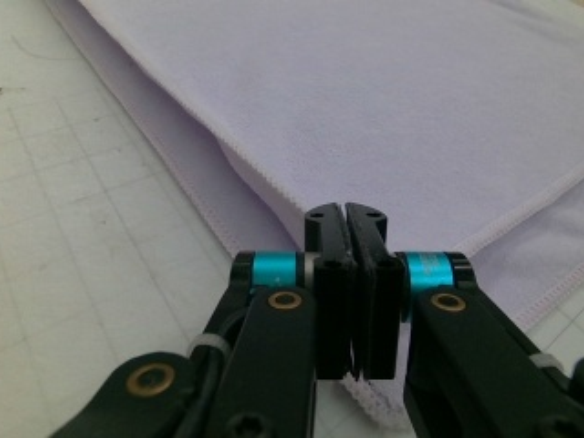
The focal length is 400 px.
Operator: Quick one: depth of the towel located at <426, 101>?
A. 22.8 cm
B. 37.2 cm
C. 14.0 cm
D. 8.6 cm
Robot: A
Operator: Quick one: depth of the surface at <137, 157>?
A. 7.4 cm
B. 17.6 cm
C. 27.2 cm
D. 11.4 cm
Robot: B
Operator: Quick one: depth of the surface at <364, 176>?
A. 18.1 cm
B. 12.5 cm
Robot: A
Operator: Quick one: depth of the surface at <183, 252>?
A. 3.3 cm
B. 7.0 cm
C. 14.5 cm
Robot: C
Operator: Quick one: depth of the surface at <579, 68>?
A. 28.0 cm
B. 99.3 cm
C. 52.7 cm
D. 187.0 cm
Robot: A
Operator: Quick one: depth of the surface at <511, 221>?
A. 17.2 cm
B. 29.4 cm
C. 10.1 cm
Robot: A
